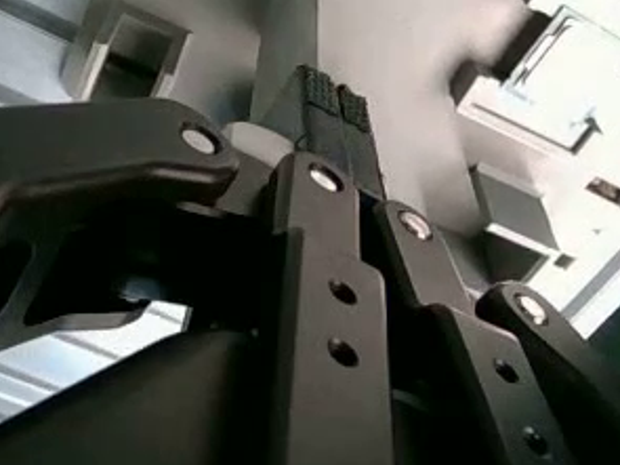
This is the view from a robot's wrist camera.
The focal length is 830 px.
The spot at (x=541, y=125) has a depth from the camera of 0.334m.
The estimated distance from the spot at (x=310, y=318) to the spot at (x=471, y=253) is 0.288m.
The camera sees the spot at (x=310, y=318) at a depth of 0.089m.
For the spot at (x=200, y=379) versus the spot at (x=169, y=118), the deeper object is the spot at (x=169, y=118).
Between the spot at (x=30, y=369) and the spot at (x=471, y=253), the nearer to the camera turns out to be the spot at (x=471, y=253).
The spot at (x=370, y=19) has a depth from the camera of 0.317m.
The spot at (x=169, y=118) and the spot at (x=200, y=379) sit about 0.048m from each other.
